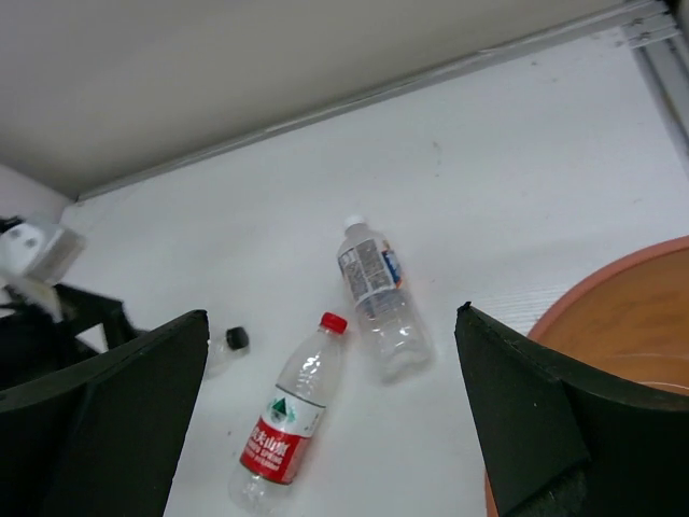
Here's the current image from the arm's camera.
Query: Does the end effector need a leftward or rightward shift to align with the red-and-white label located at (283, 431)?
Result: left
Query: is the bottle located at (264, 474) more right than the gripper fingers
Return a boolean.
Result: false
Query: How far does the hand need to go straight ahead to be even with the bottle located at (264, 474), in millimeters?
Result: roughly 32 mm
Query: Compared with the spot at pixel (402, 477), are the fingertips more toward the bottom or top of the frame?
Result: top
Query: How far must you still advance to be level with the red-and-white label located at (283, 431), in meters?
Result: roughly 0.069 m
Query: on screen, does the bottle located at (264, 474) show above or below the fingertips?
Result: below
